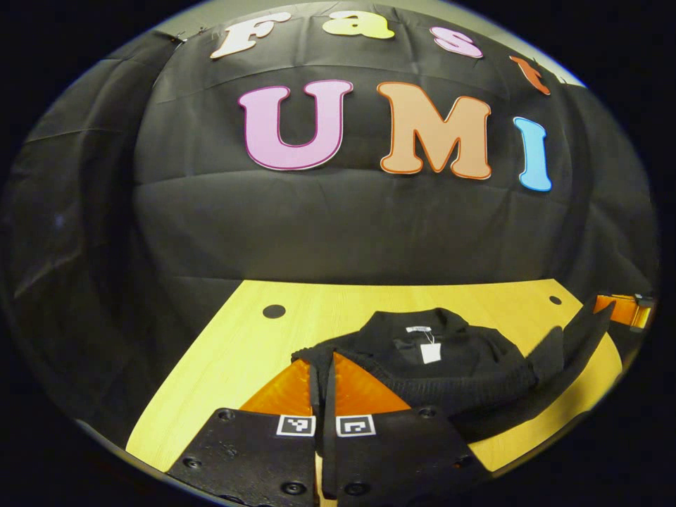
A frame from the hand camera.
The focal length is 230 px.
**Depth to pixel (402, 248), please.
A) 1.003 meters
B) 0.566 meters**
B) 0.566 meters

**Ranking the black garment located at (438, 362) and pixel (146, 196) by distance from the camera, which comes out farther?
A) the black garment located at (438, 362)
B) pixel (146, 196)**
B) pixel (146, 196)

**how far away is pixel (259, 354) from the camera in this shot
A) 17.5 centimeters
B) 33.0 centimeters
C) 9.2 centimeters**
B) 33.0 centimeters

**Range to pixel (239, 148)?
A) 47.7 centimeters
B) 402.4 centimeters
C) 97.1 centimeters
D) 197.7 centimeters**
A) 47.7 centimeters

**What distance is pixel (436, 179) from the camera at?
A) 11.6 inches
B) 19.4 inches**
B) 19.4 inches

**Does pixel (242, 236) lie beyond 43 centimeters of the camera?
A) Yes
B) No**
A) Yes

